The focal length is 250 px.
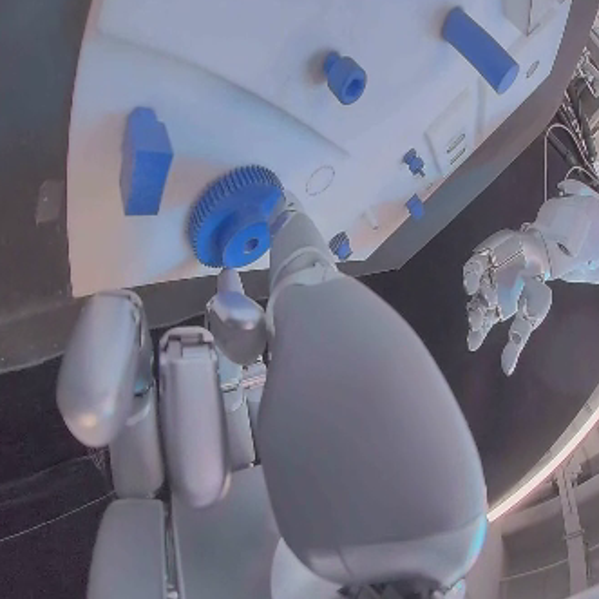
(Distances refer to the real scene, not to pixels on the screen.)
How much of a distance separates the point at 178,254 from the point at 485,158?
0.492m

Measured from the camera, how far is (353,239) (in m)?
0.304

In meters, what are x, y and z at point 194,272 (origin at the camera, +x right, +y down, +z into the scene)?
(-0.076, -0.016, 0.168)

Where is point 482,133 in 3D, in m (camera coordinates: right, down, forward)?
(0.233, -0.174, 0.236)

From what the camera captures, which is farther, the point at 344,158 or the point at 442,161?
the point at 442,161

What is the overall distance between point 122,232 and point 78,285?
0.041 m

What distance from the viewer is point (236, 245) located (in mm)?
130

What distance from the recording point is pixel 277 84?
85 mm

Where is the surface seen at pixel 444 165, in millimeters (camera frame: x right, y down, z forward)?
(168, -127, 241)

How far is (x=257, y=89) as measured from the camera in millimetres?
83

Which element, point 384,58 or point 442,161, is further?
point 442,161

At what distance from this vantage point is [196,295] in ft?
0.639

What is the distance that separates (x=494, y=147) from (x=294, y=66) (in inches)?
17.31

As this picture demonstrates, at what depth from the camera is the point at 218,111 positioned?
8.6 centimetres

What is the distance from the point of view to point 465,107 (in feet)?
0.546

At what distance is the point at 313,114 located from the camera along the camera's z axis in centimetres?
10.8

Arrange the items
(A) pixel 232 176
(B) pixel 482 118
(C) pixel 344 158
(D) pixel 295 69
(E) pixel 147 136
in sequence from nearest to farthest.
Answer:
(E) pixel 147 136 → (D) pixel 295 69 → (A) pixel 232 176 → (C) pixel 344 158 → (B) pixel 482 118

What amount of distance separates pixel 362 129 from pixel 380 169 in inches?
2.61

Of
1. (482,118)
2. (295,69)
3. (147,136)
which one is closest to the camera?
(147,136)

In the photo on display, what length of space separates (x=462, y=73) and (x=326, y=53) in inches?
5.33

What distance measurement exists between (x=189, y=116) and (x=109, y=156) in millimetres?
33

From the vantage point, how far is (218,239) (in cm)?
12.9

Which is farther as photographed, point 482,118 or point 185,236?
point 482,118
